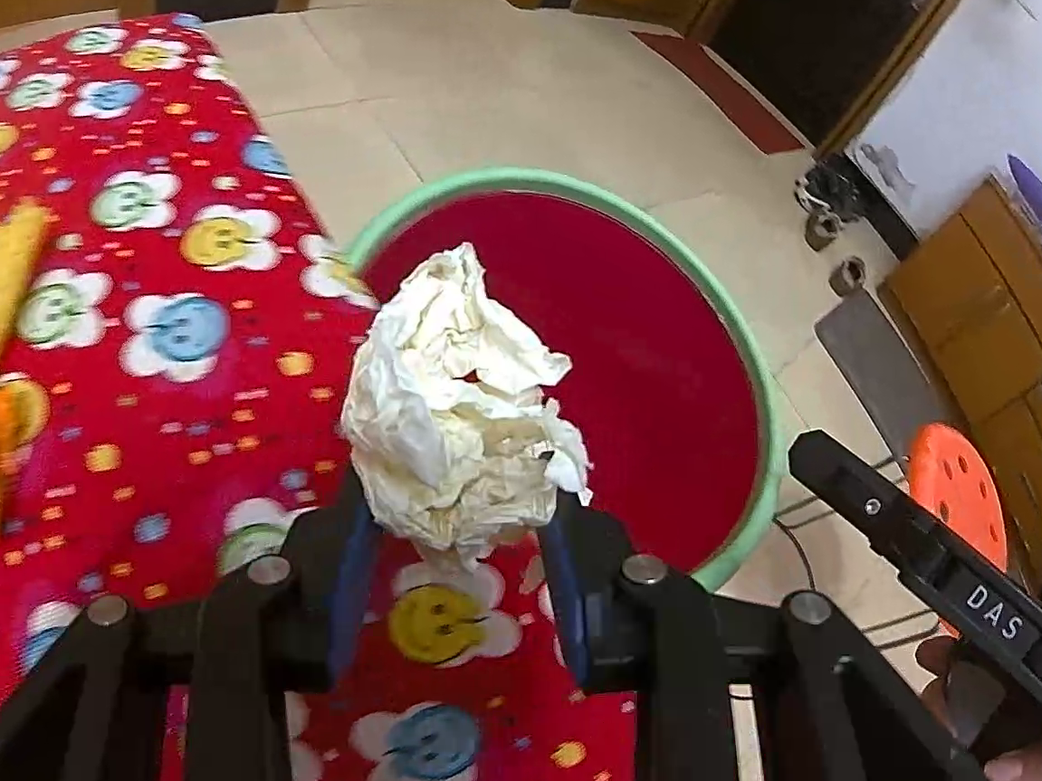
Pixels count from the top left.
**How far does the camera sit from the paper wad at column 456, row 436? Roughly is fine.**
10 centimeters

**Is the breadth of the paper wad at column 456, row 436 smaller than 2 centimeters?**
no

